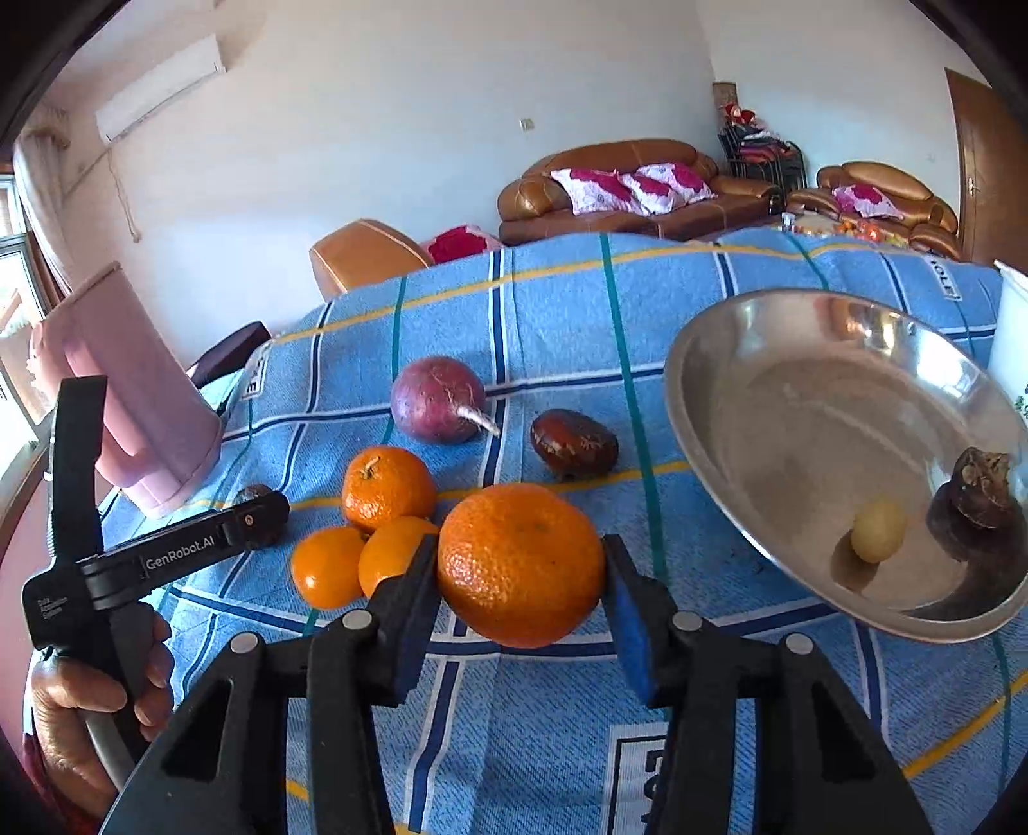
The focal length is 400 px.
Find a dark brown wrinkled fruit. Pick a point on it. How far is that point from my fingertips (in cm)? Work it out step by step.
Where the fingertips would meet: pixel (521, 551), depth ≈ 12.9 cm
Dark brown wrinkled fruit: pixel (576, 444), depth ≈ 16.7 cm
Forward = object depth - fingertip depth = 16.7 - 12.9 = 3.8 cm
Right of the fingertips ≈ 2.4 cm
Down from the fingertips ≈ -3.5 cm
Straight-line distance = sqrt(forward^2 + right^2 + down^2) = sqrt(3.8^2 + 2.4^2 + (-3.5)^2) = 5.7 cm
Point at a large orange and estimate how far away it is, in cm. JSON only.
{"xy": [522, 575], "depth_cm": 9.0}
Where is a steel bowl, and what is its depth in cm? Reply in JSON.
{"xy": [808, 404], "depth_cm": 17.6}
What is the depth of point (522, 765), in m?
0.094
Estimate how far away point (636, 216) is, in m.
1.799
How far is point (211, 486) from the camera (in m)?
0.258
